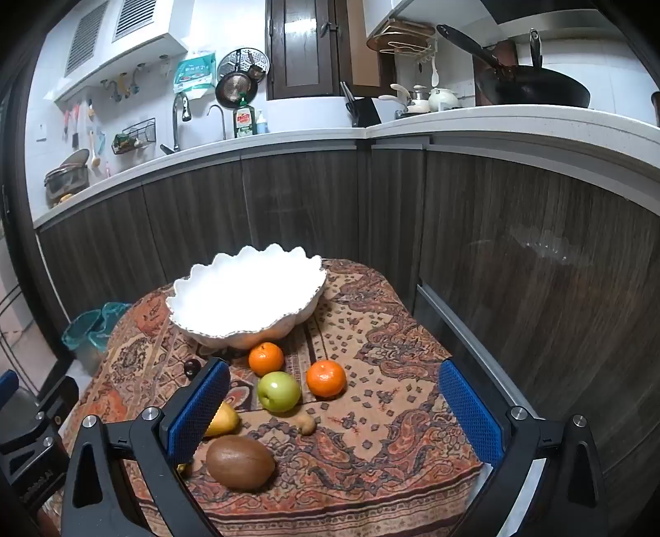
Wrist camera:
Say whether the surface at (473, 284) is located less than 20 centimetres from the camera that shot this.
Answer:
nope
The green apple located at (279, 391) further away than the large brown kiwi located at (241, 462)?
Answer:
yep
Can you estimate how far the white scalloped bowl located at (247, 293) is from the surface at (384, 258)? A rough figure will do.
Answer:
50 centimetres
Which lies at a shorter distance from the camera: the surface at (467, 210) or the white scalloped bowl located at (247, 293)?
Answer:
the surface at (467, 210)
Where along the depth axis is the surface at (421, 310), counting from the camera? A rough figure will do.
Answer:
62 centimetres
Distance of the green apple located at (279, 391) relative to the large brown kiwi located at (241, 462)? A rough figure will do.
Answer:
9 centimetres
